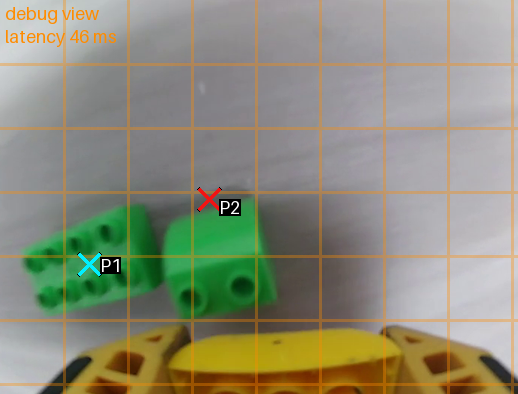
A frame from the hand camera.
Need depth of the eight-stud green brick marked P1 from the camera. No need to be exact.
10 cm.

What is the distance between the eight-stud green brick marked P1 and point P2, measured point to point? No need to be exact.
5 cm.

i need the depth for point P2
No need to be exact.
12 cm.

